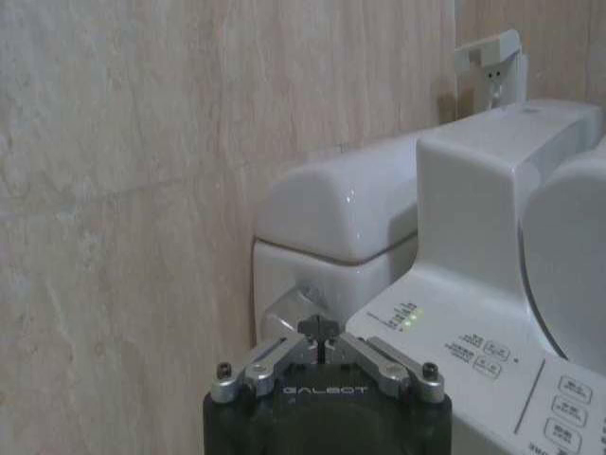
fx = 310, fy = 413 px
The estimated depth of the spot at pixel (119, 300) from the camera is 27.9 centimetres.
In this photo, of the spot at pixel (318, 223) and the spot at pixel (531, 299), the more distant one is the spot at pixel (318, 223).
The 3D distance between the spot at pixel (196, 88) and the spot at pixel (453, 203) comes to 26.3 centimetres.
